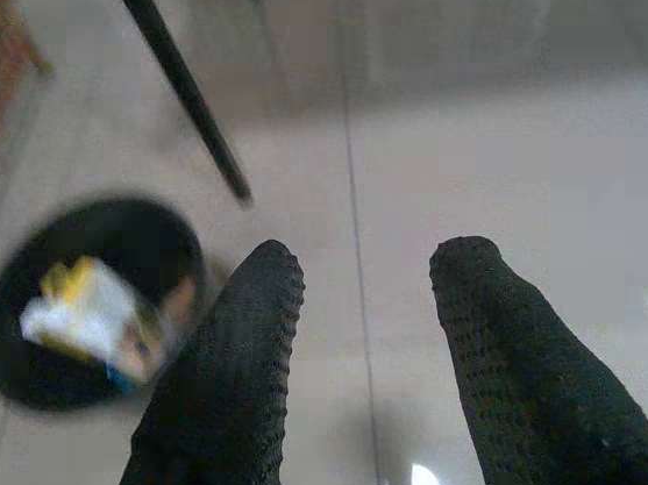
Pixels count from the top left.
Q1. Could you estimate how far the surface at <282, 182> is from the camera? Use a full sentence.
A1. The surface at <282, 182> lies at roughly 33 in from the camera.

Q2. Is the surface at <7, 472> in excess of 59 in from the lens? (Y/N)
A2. N.

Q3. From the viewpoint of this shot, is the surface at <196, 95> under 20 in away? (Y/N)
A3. N.

